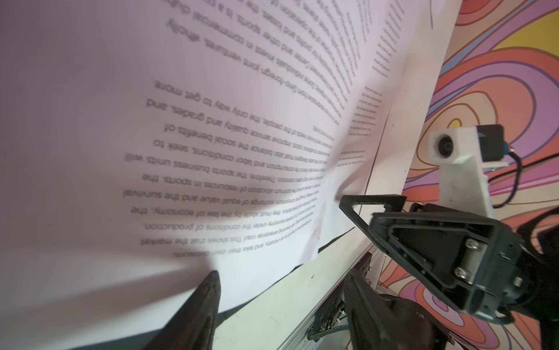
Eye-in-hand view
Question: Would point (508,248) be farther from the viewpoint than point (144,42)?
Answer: yes

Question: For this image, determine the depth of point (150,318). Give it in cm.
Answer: 11.0

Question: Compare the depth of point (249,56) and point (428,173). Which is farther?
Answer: point (428,173)

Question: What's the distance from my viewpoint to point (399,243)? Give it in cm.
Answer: 15.9

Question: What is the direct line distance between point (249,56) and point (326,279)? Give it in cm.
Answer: 30.6

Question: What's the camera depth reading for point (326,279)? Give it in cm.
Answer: 30.1

